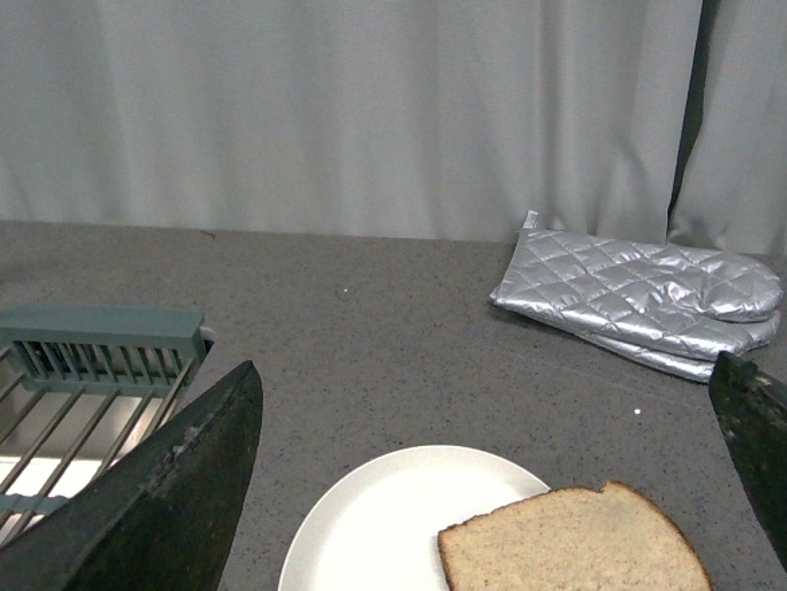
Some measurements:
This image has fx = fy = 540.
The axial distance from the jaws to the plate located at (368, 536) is 135 mm.
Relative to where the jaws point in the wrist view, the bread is 228 mm down.
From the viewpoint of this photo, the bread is 319 mm away.
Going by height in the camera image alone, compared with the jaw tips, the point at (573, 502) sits lower.
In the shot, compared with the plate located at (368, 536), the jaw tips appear higher.
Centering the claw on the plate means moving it 49 mm to the left and 251 mm down.
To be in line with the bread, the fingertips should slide 73 mm to the right.
